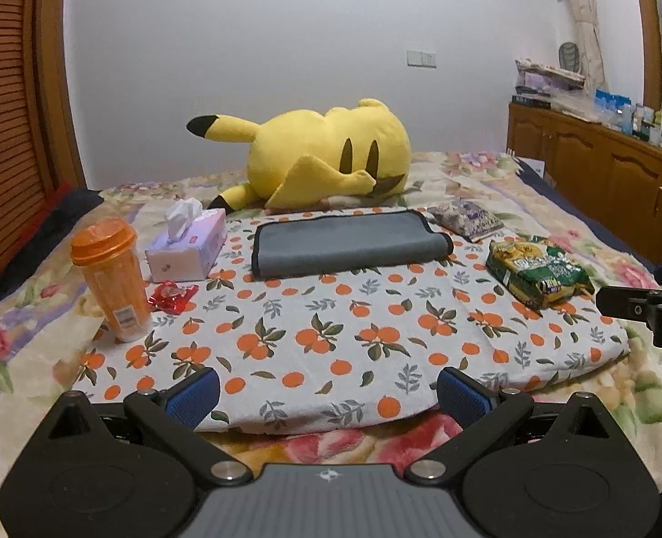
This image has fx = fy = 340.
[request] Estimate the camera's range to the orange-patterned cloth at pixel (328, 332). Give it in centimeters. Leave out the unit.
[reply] 37.3
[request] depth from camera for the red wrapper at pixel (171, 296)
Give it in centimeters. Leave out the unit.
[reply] 42.1
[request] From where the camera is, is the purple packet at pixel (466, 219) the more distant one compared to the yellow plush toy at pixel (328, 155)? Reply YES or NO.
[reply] NO
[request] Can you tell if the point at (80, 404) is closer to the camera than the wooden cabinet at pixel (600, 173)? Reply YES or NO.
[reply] YES
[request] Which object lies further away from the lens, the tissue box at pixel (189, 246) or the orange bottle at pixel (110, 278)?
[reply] tissue box
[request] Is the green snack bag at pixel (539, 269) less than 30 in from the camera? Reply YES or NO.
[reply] YES
